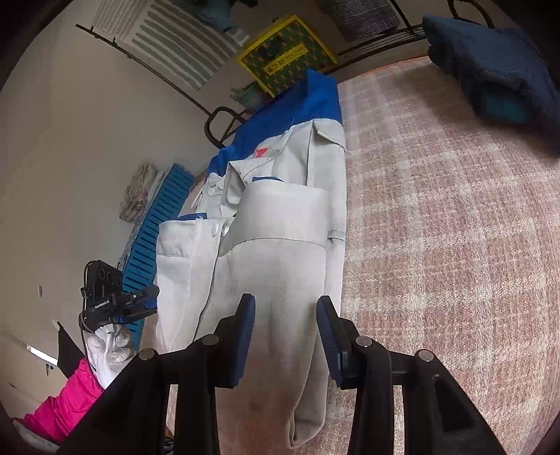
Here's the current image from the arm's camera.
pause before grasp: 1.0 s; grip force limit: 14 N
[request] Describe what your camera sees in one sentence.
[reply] A light-coloured garment lies on a woven cover in front of the gripper's black fingers, with dark folded fabric at the upper right and another gripper held by a gloved hand at the left.
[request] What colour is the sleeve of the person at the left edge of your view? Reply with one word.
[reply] Pink
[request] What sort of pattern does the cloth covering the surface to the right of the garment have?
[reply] It has a woven, checked pattern in pinkish-beige and off-white.
[request] The yellow-framed green box seen at [284, 56] — depth? In cm, please.
[reply] About 60.4cm
[request] Estimate how far from the lens pixel [281, 310] is. In cm, please.
[reply] About 12.4cm
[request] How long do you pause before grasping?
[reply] I pause for 1.0 s before grasping.
